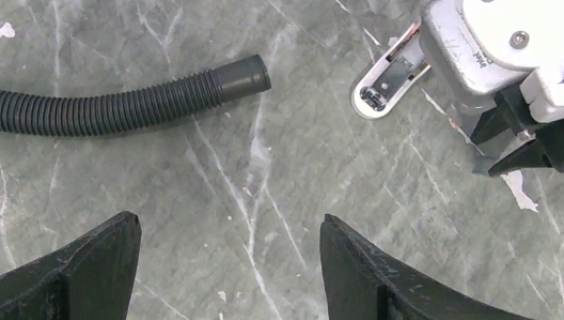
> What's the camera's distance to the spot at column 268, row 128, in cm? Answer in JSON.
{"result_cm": 30.7}
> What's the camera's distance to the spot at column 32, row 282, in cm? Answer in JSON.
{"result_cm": 8.5}
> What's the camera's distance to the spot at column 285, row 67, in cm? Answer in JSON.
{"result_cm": 31.4}
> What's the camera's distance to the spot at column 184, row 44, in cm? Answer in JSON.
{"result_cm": 30.6}
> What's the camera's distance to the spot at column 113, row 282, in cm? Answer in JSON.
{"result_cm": 11.7}
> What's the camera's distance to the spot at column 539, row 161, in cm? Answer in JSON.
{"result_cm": 25.6}
